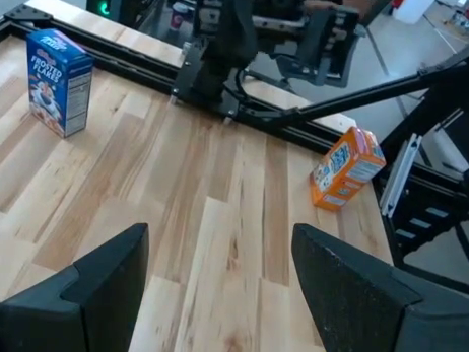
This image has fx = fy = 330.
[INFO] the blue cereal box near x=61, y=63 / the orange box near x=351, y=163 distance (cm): 41.1
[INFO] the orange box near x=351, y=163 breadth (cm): 7.8
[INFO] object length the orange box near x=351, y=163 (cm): 13.3
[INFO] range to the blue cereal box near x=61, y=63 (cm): 38.8
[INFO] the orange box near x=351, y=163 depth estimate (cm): 47.4
